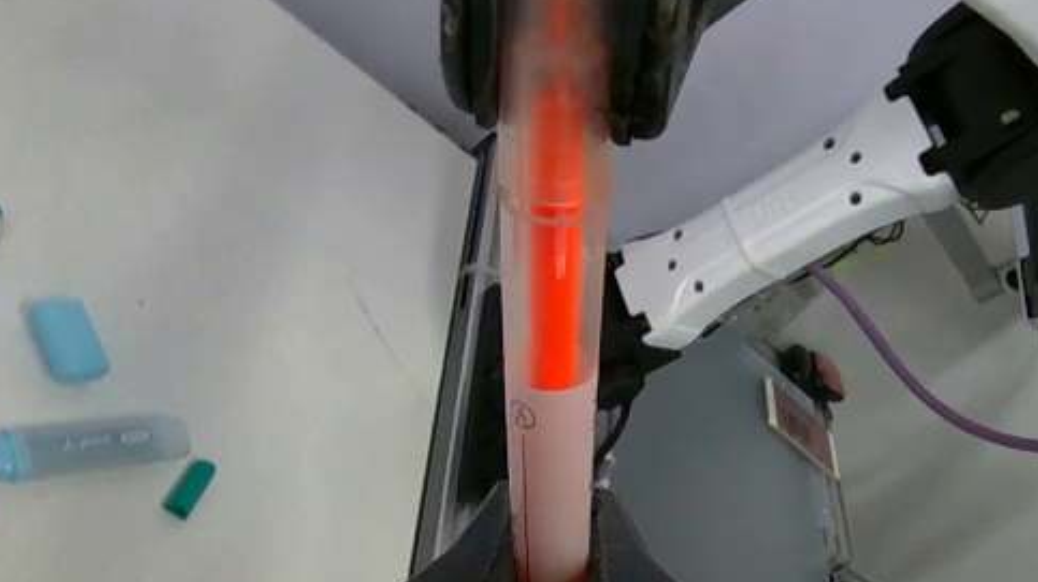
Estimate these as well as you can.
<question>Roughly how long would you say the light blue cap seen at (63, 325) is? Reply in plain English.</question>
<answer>Somewhere around 0.044 meters.</answer>
